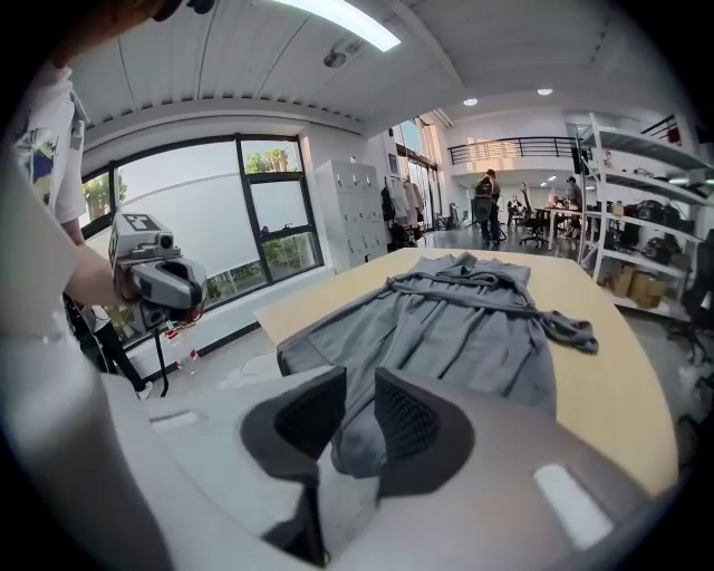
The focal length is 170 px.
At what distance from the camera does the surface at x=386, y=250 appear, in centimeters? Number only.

283

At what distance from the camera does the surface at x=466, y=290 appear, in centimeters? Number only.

41

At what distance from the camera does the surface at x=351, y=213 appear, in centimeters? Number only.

221

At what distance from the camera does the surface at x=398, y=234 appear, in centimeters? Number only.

335

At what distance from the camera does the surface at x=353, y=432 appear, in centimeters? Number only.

16

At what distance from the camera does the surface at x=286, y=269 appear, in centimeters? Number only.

245

